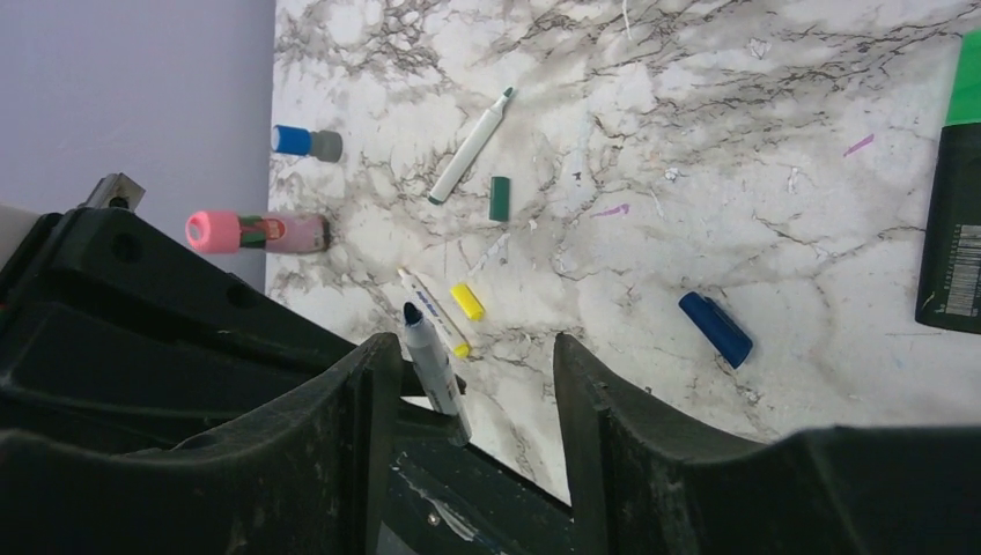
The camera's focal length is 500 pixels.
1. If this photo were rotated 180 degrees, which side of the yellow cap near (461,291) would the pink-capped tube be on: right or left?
right
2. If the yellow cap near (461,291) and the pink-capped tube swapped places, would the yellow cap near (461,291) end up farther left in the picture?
yes
